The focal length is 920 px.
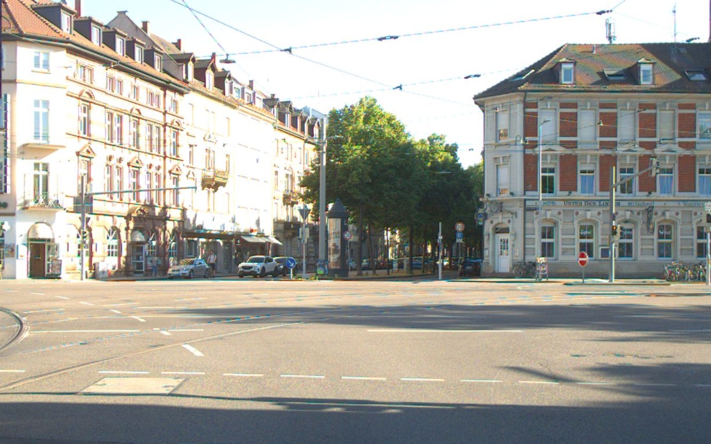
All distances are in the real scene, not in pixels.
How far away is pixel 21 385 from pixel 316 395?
3.10 meters

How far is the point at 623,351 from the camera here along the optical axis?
14220mm

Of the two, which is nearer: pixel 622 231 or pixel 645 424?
pixel 645 424

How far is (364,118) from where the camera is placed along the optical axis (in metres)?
70.8

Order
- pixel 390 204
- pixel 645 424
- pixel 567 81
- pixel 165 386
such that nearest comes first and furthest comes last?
pixel 645 424 < pixel 165 386 < pixel 567 81 < pixel 390 204

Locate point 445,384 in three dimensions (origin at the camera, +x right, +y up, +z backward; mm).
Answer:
(1017, -1746, -10365)

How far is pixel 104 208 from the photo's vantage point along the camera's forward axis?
6350 centimetres

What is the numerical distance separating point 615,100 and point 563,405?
172 feet

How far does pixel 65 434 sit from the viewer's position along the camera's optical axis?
279 inches

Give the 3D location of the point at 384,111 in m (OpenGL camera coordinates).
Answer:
(2.19, 7.98, -70.29)

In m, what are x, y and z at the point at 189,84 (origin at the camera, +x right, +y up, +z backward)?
(-13.77, 10.85, -76.25)

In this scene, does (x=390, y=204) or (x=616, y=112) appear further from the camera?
(x=390, y=204)

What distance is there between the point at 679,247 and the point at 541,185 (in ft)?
33.8

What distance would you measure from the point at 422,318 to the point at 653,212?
141 feet

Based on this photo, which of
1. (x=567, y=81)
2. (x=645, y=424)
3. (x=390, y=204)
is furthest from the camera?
(x=390, y=204)

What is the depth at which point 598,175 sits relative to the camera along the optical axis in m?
58.5

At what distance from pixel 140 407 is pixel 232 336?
6.72 metres

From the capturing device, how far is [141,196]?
226ft

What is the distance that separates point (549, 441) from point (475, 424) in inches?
32.3

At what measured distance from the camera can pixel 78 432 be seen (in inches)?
281

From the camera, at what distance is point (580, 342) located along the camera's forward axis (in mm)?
15127

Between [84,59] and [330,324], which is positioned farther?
[84,59]

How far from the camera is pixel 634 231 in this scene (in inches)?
2309
